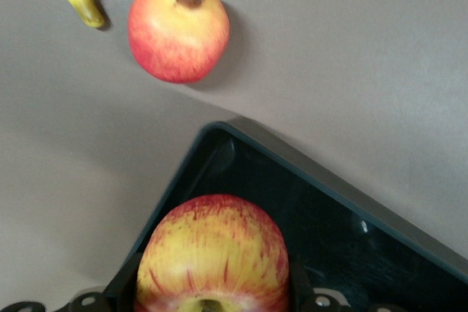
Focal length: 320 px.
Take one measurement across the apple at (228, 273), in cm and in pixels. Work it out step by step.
Real span ≈ 6.2 cm
Edges: (137, 273), (289, 273)
Span in pixels = 289 - 137 = 152 px
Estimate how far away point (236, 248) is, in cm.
12.1
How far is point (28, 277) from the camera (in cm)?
39.5
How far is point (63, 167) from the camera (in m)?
0.343
